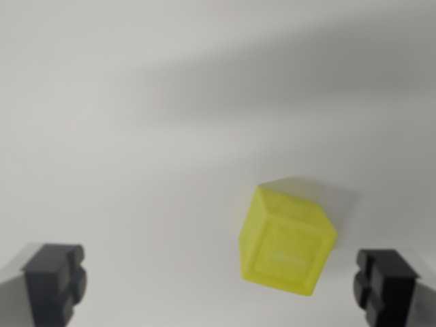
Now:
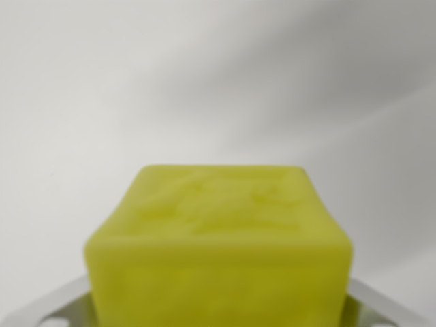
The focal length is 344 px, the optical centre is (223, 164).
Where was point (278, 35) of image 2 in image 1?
[355, 149]
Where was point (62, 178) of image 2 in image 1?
[114, 214]
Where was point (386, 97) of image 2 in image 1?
[427, 224]
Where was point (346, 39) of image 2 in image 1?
[411, 169]
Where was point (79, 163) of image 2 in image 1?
[135, 206]
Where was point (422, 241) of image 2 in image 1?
out of view
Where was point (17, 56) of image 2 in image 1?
[112, 97]
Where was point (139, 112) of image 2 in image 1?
[208, 177]
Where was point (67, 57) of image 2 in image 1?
[159, 113]
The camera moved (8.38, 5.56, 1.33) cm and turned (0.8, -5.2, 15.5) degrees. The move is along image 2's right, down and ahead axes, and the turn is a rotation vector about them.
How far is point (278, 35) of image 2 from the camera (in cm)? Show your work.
In image 1: (355, 149)
Lens distortion: small
With the camera's turn undone = (355, 149) rotated by (-0.8, 5.2, -15.5) degrees = (383, 113)
Disparity in x = 383 - 278 = 105 px
Pixels from centre = 383 - 223 = 160 px
Depth = (focal length × move right - pixels from centre × move ahead) / disparity = (344 × 8.38 - 160 × 1.33) / 105 = (2882.72 - 212.8) / 105 = 2669.92 / 105 = 25.4 cm
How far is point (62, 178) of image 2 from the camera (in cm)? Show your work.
In image 1: (114, 214)
Lens distortion: small
With the camera's turn undone = (114, 214) rotated by (-0.8, 5.2, -15.5) degrees = (164, 240)
Disparity in x = 164 - 62 = 102 px
Pixels from centre = 164 - 223 = -59 px
Depth = (focal length × move right - pixels from centre × move ahead) / disparity = (344 × 8.38 - (-59) × 1.33) / 102 = (2882.72 - (-78.47)) / 102 = 2961.19 / 102 = 29.0 cm
